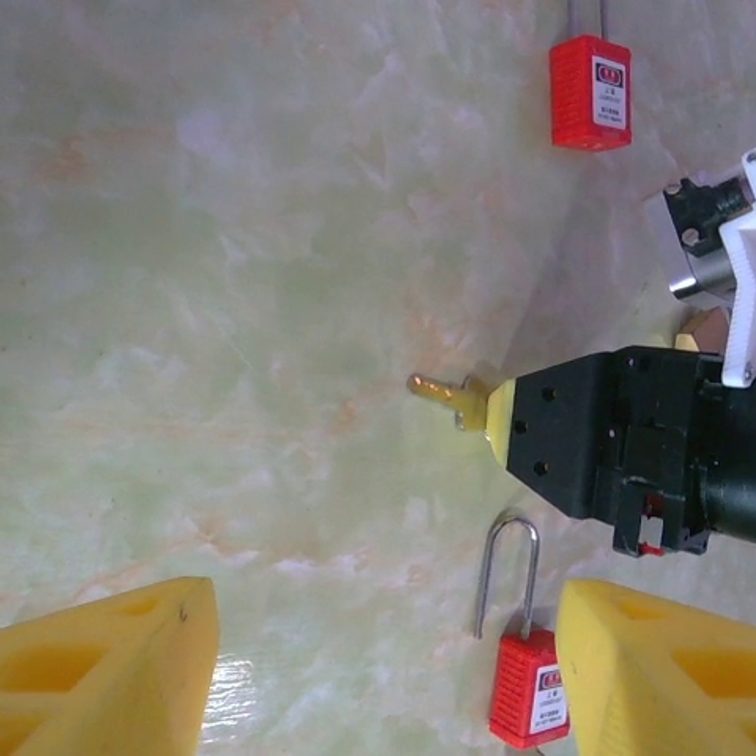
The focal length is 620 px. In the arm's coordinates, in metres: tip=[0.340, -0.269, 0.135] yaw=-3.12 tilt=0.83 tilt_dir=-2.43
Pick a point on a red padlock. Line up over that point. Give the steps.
Red padlock: at (528, 717)
Spot straight below the gripper: (137, 465)
Offset right in the image: about 0.168 m
Offset up in the image: about -0.129 m
Image right, in the arm's axes = (cos(yaw), sin(yaw)) = (cos(-3.12), sin(-3.12)) = (-1.000, -0.022)
Image up, in the arm's axes = (-sin(yaw), cos(yaw)) = (0.022, -1.000)
Move = offset right * image right + offset up * image up = 0.168 * (-1.000, -0.022) + (-0.129) * (0.022, -1.000) = (-0.171, 0.125) m
Goal = tip + move = (0.340, -0.269) + (-0.171, 0.125) = (0.169, -0.144) m
Length of the move = sqrt((-0.171)^2 + 0.125^2) = 0.212 m
Lined up already (within 0.02 m)? 0.212 >= 0.02, so no
